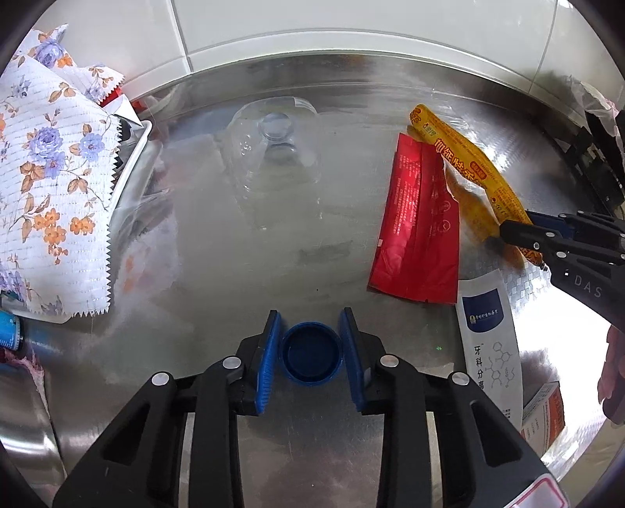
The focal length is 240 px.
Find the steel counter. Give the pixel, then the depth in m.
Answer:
[234, 254], 0.148 m

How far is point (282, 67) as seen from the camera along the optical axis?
0.229m

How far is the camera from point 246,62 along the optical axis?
0.705ft

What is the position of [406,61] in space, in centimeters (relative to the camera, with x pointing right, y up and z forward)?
(12.8, 26.1, 22.4)

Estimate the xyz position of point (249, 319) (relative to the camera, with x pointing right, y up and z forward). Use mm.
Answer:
(-35, -35, 129)

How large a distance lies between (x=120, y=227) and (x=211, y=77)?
21.3cm

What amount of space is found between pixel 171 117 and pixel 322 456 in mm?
386

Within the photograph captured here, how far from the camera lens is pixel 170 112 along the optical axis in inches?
9.70

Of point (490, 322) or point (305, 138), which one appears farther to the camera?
point (305, 138)

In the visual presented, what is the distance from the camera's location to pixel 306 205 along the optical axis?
0.163 meters

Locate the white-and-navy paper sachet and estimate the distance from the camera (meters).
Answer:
[488, 344], 0.109 meters

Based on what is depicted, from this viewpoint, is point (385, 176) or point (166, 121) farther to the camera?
point (166, 121)

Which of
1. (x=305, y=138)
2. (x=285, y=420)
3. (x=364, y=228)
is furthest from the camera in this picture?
(x=305, y=138)

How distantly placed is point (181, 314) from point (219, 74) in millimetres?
281

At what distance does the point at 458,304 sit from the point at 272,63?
1.034ft

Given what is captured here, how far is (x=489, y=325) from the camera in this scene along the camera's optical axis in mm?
113

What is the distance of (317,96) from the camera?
0.786 feet

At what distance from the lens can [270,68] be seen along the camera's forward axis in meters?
0.227

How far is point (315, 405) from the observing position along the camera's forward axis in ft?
0.353
